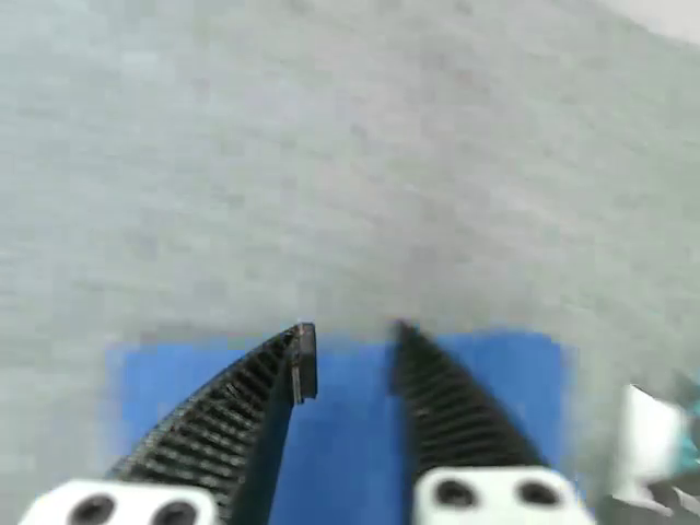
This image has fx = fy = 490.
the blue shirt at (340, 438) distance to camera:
20.6cm.
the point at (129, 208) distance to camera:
18.8cm.
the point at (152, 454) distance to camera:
8.3cm.
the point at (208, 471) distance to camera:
8.0cm.
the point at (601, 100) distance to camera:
28.2cm.
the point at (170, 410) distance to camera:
18.6cm.
